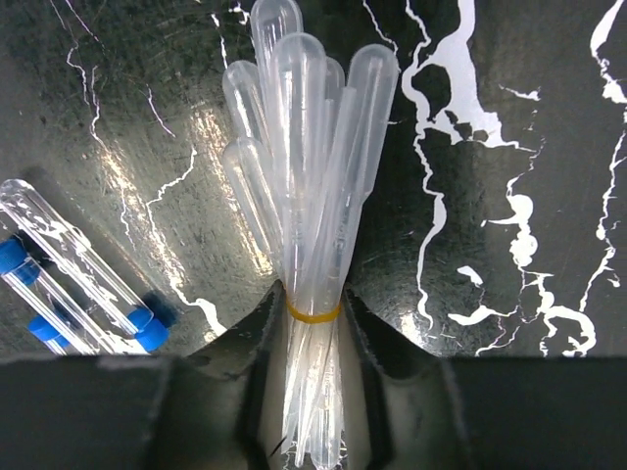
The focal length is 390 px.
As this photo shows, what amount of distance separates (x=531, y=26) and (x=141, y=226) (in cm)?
14.1

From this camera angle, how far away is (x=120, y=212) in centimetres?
14.6

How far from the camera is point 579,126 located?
0.349 feet

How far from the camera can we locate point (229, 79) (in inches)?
4.45

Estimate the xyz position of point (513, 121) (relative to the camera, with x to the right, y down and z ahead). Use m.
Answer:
(0.056, -0.033, 0.108)

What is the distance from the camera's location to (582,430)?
0.098 feet

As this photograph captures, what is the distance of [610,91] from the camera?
0.330 feet

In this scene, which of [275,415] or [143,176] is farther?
[143,176]

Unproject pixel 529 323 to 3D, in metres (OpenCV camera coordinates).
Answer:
(0.082, 0.033, 0.147)

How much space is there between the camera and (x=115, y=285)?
0.550 ft

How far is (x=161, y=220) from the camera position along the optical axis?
0.145m

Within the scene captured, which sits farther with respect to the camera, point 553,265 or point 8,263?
point 8,263

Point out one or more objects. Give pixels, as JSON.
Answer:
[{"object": "yellow rubber band", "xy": [313, 317]}]

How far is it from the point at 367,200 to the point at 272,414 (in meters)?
0.072

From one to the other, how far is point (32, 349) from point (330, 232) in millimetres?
189

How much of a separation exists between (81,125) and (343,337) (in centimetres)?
11.1

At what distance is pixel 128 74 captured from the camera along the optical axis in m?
0.117

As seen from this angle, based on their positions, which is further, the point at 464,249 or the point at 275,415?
the point at 464,249
